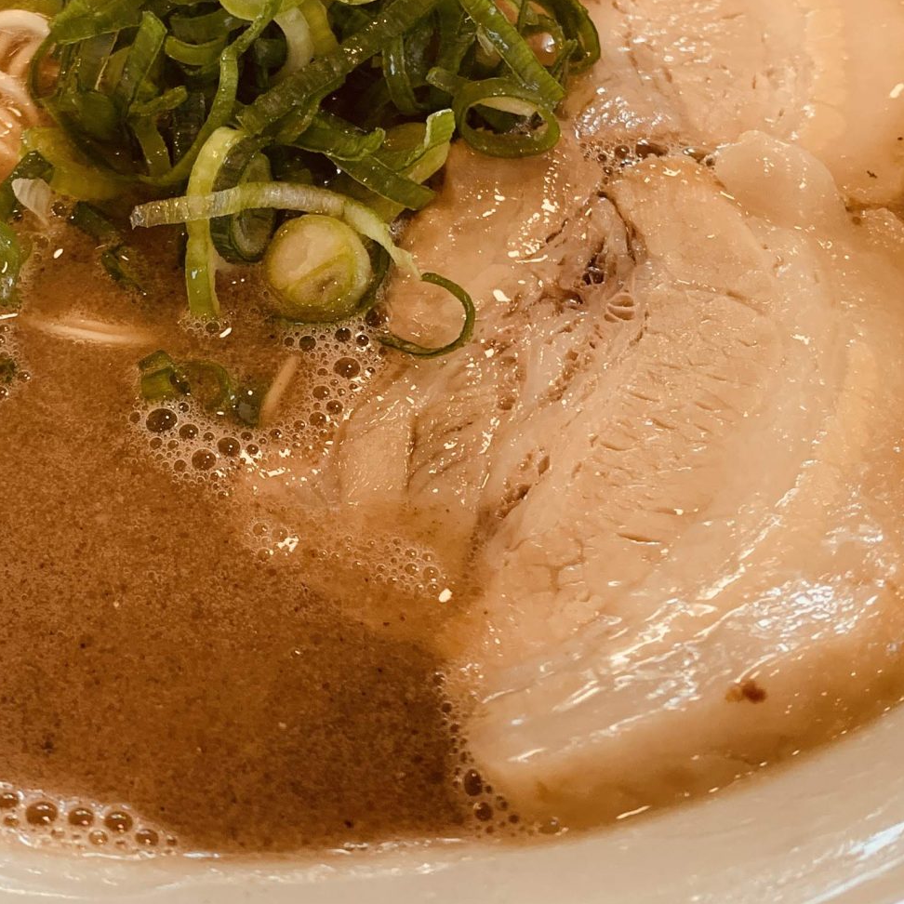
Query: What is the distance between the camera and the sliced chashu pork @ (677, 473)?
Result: 174 millimetres
